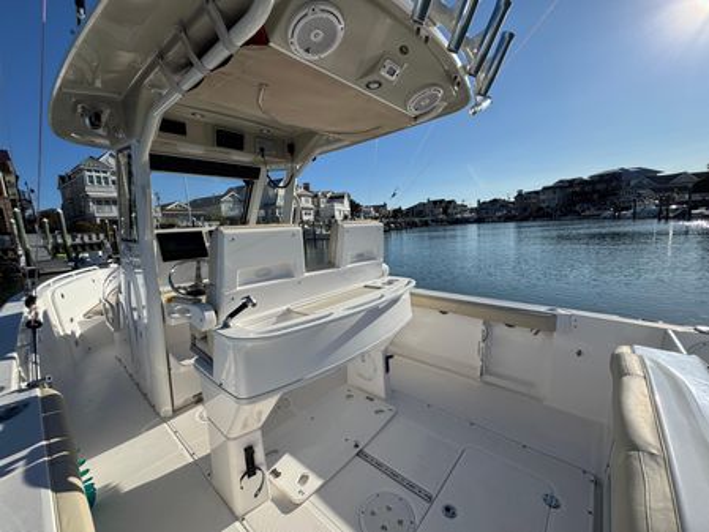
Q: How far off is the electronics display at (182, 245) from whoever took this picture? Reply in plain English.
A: Depth: 2.67 metres.
